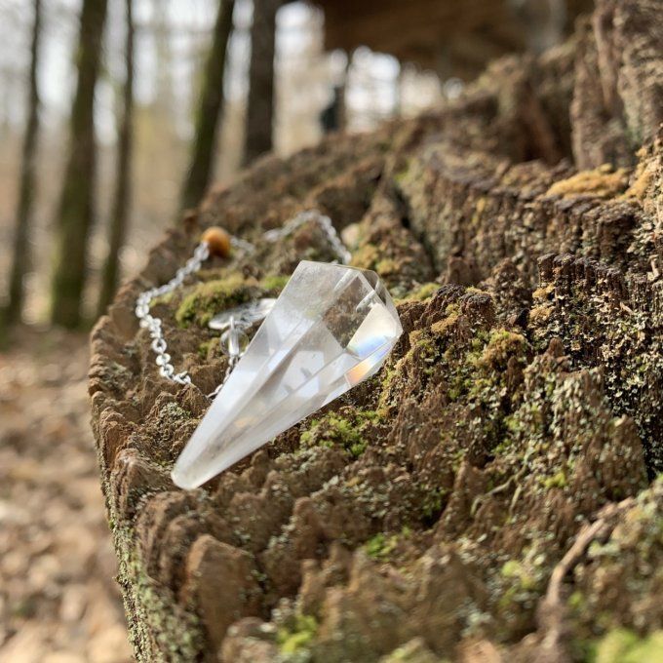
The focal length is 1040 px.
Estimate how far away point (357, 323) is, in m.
0.152
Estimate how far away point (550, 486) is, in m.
0.132
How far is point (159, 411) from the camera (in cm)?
15.2
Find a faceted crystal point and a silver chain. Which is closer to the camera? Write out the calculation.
Faceted crystal point: at (295, 364), depth ≈ 14.8 cm
Silver chain: at (233, 323), depth ≈ 17.1 cm
Compare the depths: 14.8 < 17.1
Answer: faceted crystal point
